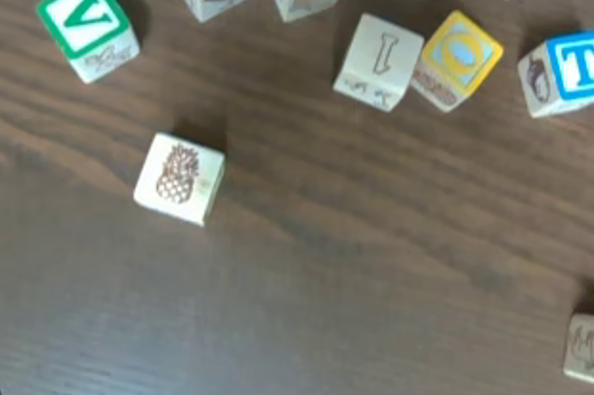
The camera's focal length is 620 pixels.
- With the yellow cube at (x=459, y=58) as reference, answer right or left: where is the block at (x=81, y=14) in the image?
- Left.
- Based on the image, is the yellow cube at (x=459, y=58) less than 2.9 in across?
- Yep.
